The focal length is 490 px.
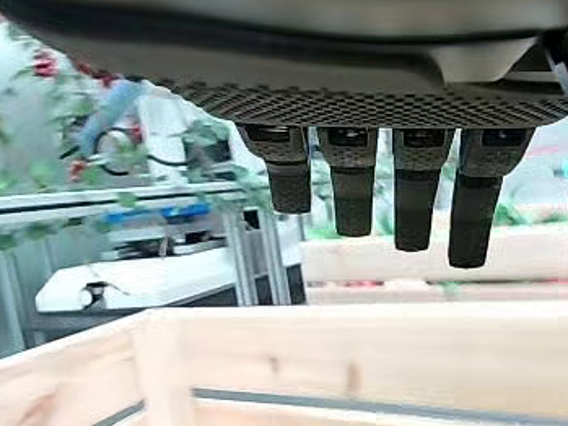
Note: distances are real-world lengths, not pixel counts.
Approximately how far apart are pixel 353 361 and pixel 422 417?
5.5 centimetres

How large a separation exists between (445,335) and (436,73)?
236mm

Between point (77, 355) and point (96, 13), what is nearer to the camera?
point (96, 13)

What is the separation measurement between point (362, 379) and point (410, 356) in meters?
0.040

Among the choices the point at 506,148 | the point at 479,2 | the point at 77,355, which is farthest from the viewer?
the point at 77,355

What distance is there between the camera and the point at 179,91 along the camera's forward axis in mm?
79

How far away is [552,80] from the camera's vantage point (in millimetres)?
68

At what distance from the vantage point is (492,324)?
0.251 m

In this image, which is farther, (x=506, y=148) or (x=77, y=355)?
(x=77, y=355)

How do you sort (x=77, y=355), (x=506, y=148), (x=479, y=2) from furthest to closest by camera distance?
(x=77, y=355)
(x=506, y=148)
(x=479, y=2)

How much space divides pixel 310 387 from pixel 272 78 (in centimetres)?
29.7

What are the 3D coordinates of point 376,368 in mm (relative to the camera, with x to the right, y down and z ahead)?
(58, 97, 298)

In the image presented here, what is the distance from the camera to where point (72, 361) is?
0.353 metres

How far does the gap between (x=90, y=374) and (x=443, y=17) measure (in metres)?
0.364

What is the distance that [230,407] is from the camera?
1.216 feet

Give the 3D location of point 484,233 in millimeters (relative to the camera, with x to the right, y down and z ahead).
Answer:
(69, 6, 162)

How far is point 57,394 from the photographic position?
0.343 metres

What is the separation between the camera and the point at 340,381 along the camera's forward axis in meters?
0.315

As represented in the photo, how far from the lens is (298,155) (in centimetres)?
15.1

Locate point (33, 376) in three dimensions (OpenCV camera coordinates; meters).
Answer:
(-0.154, 0.104, 0.337)

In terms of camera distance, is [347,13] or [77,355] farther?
[77,355]

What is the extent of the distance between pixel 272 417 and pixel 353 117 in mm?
311

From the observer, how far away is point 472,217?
16.0 cm
